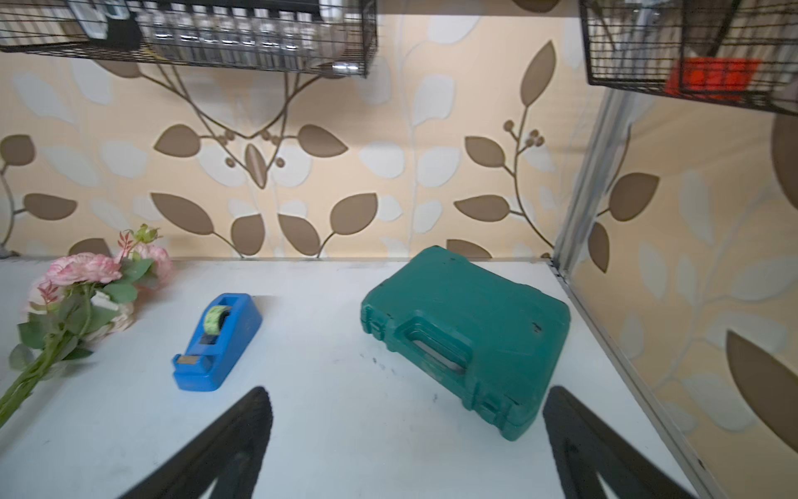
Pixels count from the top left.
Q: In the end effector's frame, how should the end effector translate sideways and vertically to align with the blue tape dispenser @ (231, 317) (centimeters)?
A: left 24.1 centimeters, down 16.6 centimeters
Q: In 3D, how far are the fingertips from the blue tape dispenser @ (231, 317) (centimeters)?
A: 37.5 centimeters
